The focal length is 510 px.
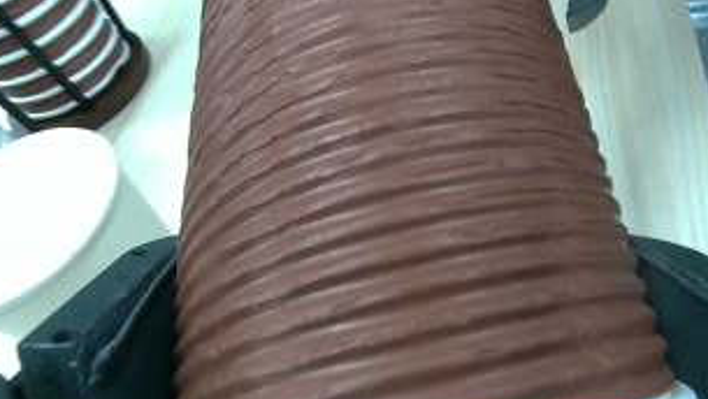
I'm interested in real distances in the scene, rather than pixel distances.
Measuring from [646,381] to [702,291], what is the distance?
1.6cm

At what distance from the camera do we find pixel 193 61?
13.92 inches

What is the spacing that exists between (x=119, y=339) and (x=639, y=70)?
0.851ft

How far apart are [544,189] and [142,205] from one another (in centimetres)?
15.8

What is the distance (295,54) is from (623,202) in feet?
0.607

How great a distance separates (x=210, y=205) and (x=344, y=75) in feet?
0.080

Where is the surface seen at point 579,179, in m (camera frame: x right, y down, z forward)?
(0.029, -0.003, 0.065)

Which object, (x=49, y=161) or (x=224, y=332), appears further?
(x=49, y=161)

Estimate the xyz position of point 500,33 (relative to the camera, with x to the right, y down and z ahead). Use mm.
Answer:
(20, -23, 70)

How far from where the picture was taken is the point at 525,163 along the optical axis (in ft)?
0.198

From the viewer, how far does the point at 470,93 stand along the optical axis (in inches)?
2.43

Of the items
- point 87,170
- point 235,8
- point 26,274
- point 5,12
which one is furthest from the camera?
point 5,12

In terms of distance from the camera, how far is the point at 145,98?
34.5 centimetres

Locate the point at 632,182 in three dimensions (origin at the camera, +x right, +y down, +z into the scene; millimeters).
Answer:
(118, -7, 210)

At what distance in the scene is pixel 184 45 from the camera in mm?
370

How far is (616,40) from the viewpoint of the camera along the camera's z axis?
0.260 meters

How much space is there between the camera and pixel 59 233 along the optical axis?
0.506 ft

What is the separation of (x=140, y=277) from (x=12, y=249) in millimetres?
107

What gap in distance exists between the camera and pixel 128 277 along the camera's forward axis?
7.6 cm

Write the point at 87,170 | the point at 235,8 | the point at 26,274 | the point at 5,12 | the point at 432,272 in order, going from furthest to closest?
the point at 5,12
the point at 87,170
the point at 26,274
the point at 235,8
the point at 432,272

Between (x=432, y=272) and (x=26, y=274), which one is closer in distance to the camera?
(x=432, y=272)

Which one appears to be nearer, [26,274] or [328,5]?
[328,5]

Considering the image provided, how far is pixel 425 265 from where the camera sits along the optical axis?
0.173ft
